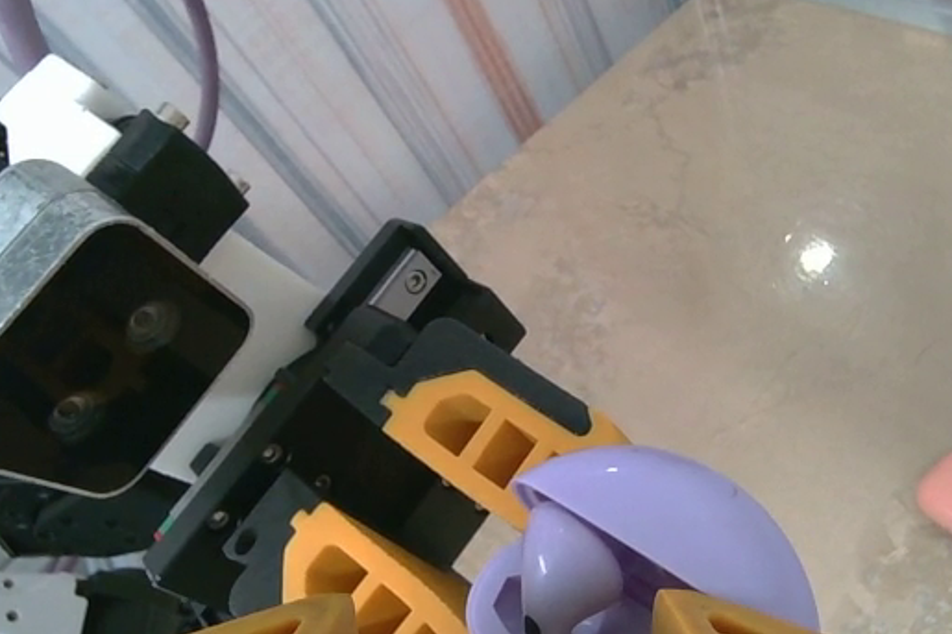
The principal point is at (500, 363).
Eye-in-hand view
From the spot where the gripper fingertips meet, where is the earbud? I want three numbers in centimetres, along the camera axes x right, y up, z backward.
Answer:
(0.8, 0.3, -0.7)
